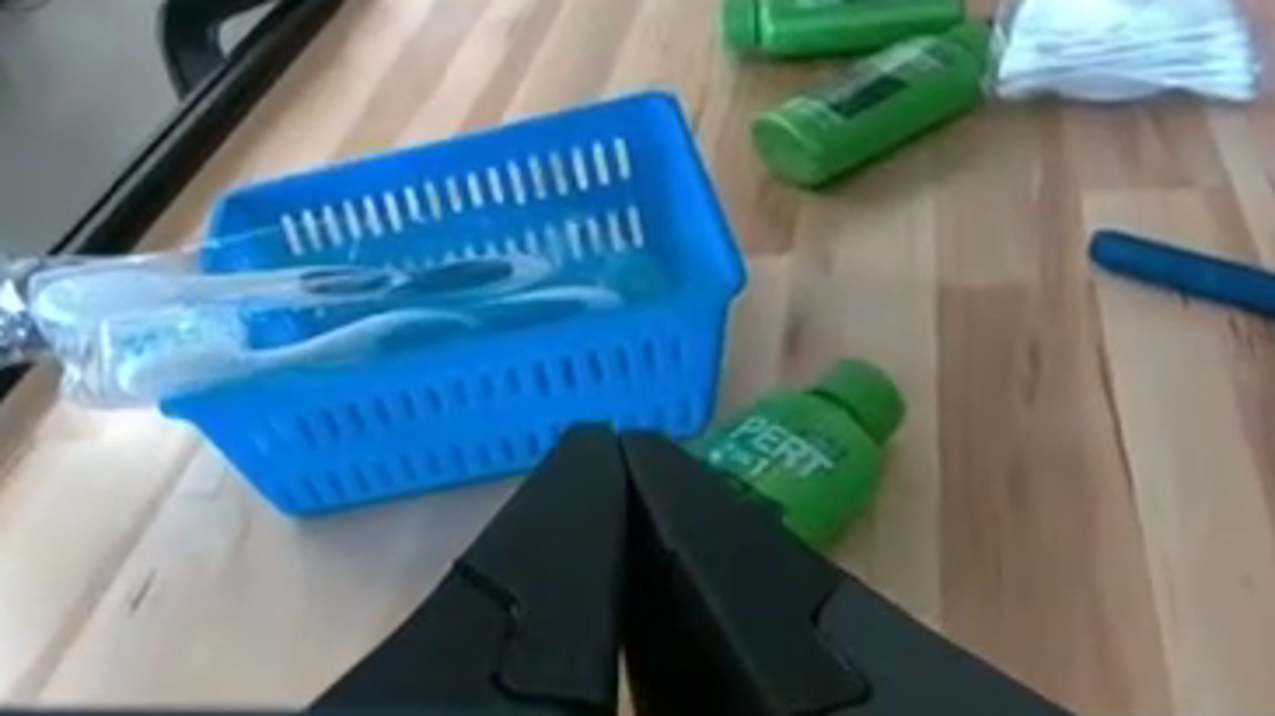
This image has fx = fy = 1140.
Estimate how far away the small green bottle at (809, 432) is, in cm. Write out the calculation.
Real size ≈ 3.5 cm
Edge pixels: (769, 392), (870, 493)
Size in the image = √((870 − 769)² + (493 − 392)²) = 143 px
Distance = focal length × real size ÷ size in the image = 1140 × 3.5 ÷ 143 = 27.9 cm
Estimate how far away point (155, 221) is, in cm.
50.1
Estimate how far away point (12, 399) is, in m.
0.415
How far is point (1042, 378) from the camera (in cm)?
30.5
